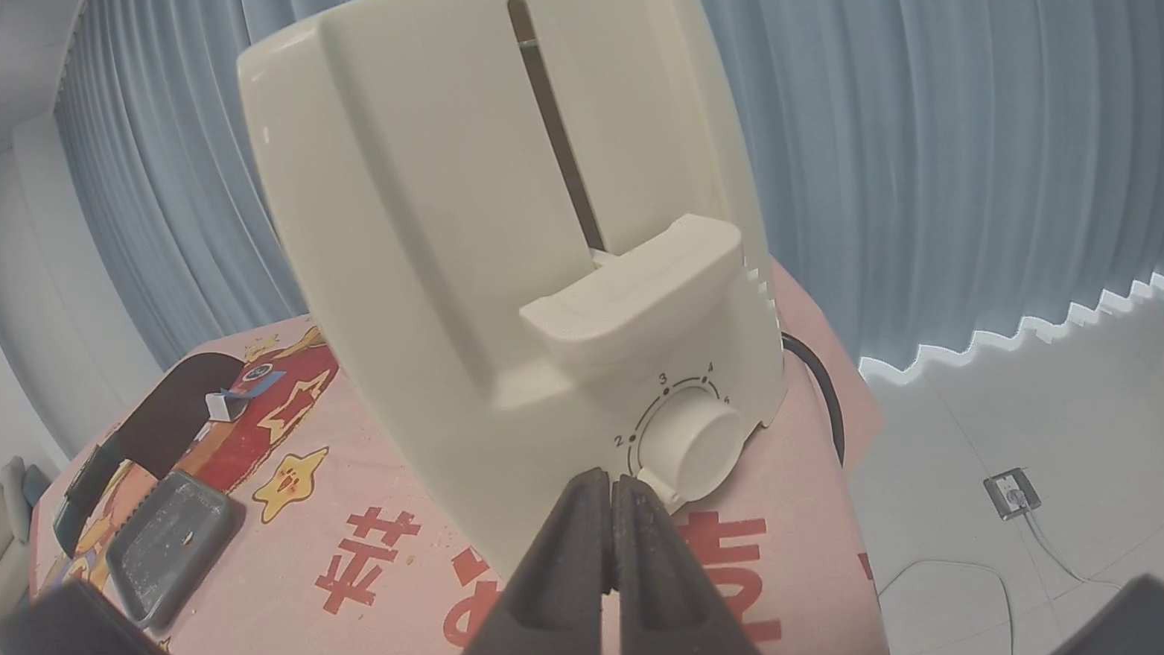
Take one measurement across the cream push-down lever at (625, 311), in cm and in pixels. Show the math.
Physical span ≈ 4.6 cm
Endpoints: (549, 355), (742, 246)
Span in pixels = √((742 - 549)² + (355 - 246)²) = 222 px
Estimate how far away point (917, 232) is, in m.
0.800
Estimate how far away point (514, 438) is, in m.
0.078
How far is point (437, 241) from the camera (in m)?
0.061
